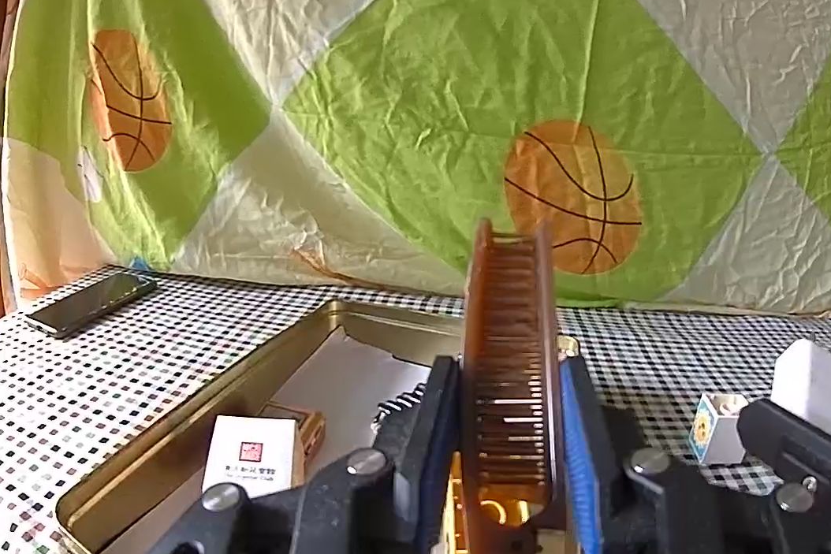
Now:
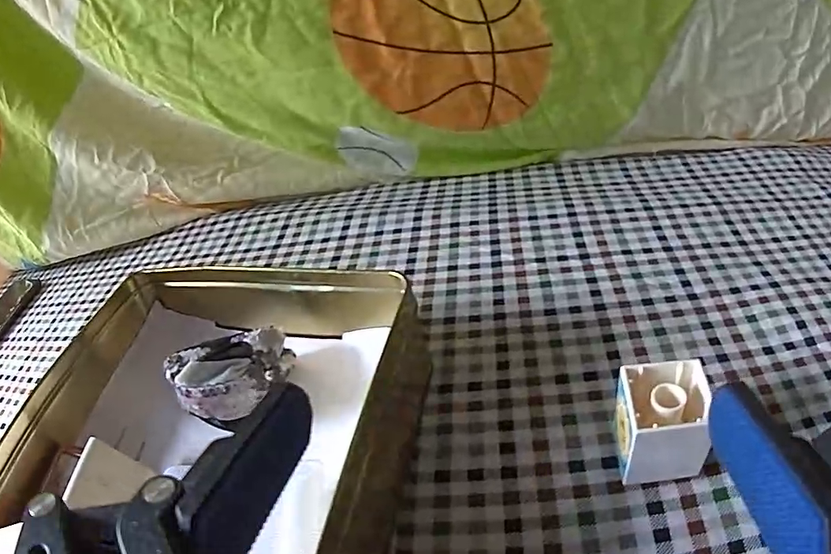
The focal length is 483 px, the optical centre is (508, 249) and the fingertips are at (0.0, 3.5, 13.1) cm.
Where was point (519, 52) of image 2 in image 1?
[620, 224]
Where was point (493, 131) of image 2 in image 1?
[589, 277]
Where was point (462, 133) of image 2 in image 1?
[568, 274]
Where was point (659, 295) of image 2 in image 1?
[702, 387]
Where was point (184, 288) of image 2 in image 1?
[373, 322]
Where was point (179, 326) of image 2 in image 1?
[356, 350]
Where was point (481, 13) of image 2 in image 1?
[602, 192]
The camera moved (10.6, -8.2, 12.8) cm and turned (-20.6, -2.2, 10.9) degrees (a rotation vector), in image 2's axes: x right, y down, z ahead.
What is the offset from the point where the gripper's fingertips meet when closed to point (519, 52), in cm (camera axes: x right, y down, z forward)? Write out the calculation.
In image 1: (620, 224)
Lens distortion: small
Without the rotation = (620, 224) rotated by (20.6, 2.2, -10.9) degrees = (627, 12)
Parallax in x = 627 - 519 = 108 px
Pixels from centre = 627 - 508 = 119 px
Depth = (focal length * move right - pixels from centre * move ahead) / parallax = (483 * 10.6 - 119 * 12.8) / 108 = (5119.8 - 1523.2) / 108 = 3596.6 / 108 = 33.3 cm
Right of the camera ~ 0.8 cm
Down from the camera ~ -14.4 cm
From the fingertips = (right, down, depth) - fingertips = (0.8, -14.4, 33.3) - (0.0, 3.5, 13.1) = (0.8, -17.9, 20.2) cm
Between the fingers? no
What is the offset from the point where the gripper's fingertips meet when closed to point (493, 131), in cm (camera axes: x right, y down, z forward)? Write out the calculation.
In image 1: (589, 277)
Lens distortion: small
Without the rotation = (589, 277) rotated by (20.6, 2.2, -10.9) degrees = (600, 80)
Parallax in x = 600 - 493 = 107 px
Pixels from centre = 600 - 508 = 92 px
Depth = (focal length * move right - pixels from centre * move ahead) / parallax = (483 * 10.6 - 92 * 12.8) / 107 = (5119.8 - 1177.6) / 107 = 3942.2 / 107 = 36.8 cm
Right of the camera = (x - centre x) * depth / focal length = (493 - 508) * 36.8 / 483 = -1.1 cm
Down from the camera = (y - centre y) * depth / focal length = (131 - 249) * 36.8 / 483 = -9.0 cm
From the fingertips = (right, down, depth) - fingertips = (-1.1, -9.0, 36.8) - (0.0, 3.5, 13.1) = (-1.1, -12.5, 23.7) cm
Between the fingers? no
